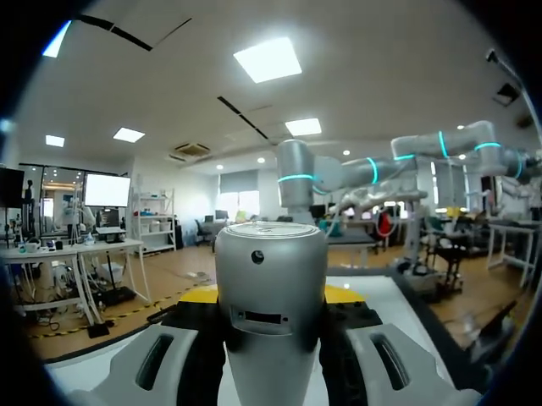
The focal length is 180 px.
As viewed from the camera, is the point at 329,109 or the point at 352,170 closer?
the point at 352,170

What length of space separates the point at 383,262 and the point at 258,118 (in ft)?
11.300

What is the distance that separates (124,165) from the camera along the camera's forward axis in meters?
3.613

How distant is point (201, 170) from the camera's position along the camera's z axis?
5.309 meters

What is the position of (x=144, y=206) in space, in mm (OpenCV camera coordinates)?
(-3431, -64, 3813)

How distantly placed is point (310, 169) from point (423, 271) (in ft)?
6.347

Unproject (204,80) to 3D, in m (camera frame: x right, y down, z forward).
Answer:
(-0.868, -1.584, 1.665)

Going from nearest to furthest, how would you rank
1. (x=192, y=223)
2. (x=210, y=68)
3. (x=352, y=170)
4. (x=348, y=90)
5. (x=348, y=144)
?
1. (x=352, y=170)
2. (x=210, y=68)
3. (x=348, y=90)
4. (x=348, y=144)
5. (x=192, y=223)

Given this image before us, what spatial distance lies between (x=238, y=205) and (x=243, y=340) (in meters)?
5.520

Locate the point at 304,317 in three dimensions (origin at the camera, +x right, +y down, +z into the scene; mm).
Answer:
(13, 48, 68)

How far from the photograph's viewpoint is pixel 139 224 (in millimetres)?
3301

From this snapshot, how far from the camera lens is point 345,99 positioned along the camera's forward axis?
2149 millimetres

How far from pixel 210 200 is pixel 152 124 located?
3.703 meters

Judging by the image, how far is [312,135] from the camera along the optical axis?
355.3 centimetres

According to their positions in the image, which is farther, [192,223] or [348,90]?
[192,223]

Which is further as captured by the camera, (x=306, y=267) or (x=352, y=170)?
(x=352, y=170)

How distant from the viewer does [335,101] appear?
7.390 ft

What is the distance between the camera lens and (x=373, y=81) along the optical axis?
5.337 feet

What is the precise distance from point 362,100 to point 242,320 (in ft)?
9.693

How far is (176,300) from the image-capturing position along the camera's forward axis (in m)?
1.717

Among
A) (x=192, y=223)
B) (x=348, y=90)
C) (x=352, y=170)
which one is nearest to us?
(x=352, y=170)

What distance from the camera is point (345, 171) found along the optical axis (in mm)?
528

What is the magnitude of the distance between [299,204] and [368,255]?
369.2 cm
